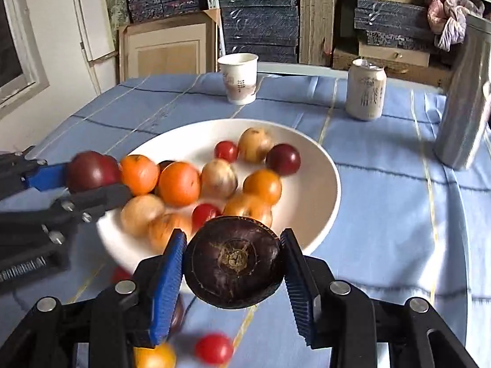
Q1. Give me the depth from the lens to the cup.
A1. 462 mm

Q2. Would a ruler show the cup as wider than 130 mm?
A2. no

